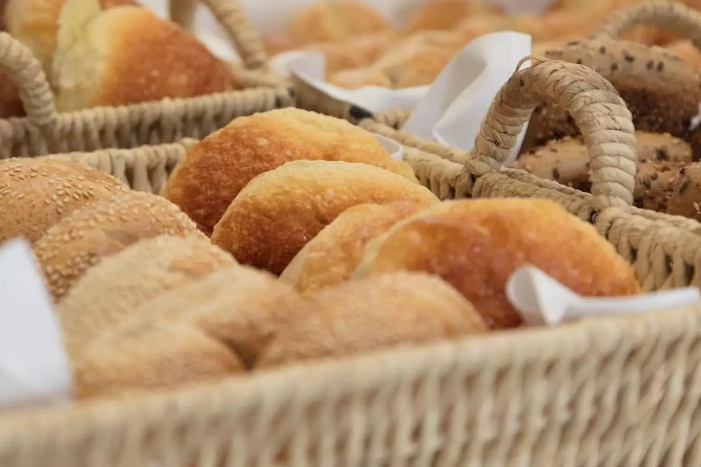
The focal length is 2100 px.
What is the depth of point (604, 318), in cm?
88.4
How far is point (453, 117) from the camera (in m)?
1.224
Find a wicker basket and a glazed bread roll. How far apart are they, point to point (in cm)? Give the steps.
Wicker basket: pixel (41, 100), depth ~ 120.5 cm
Glazed bread roll: pixel (502, 251), depth ~ 92.8 cm
Offset across the image ~ 24.0 cm
Depth offset = 120.5 - 92.8 = 27.7 cm
Total distance = sqrt(offset across the image**2 + depth offset**2) = sqrt(24.0**2 + 27.7**2) = 36.7 cm
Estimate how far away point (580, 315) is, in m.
0.895
